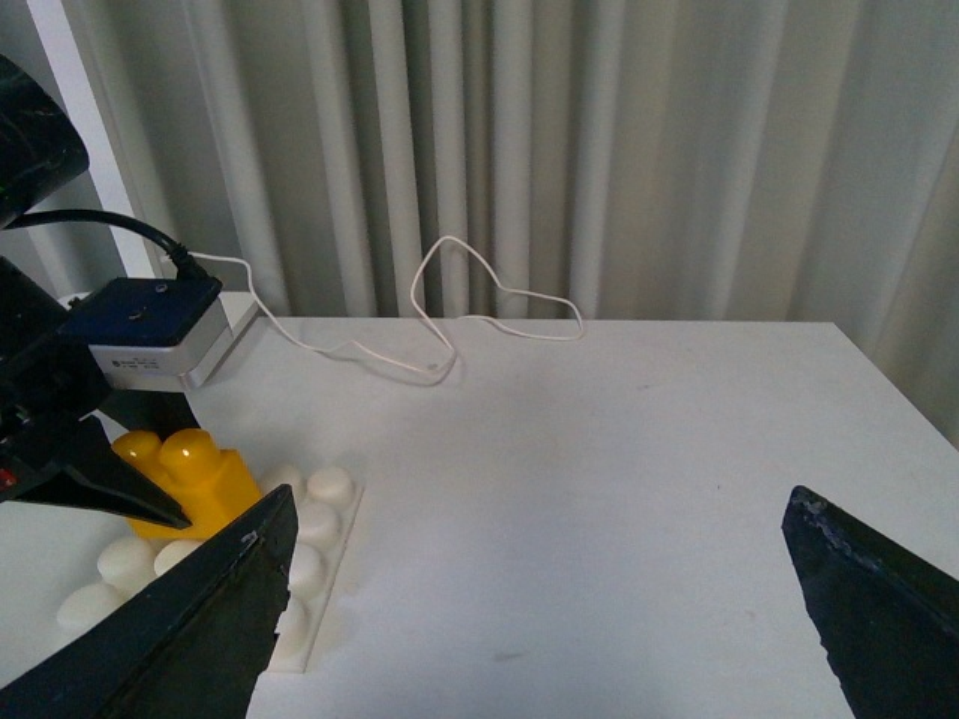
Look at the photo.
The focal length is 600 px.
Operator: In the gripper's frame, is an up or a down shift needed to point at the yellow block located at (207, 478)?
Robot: down
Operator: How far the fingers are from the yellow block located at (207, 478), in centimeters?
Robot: 23.9
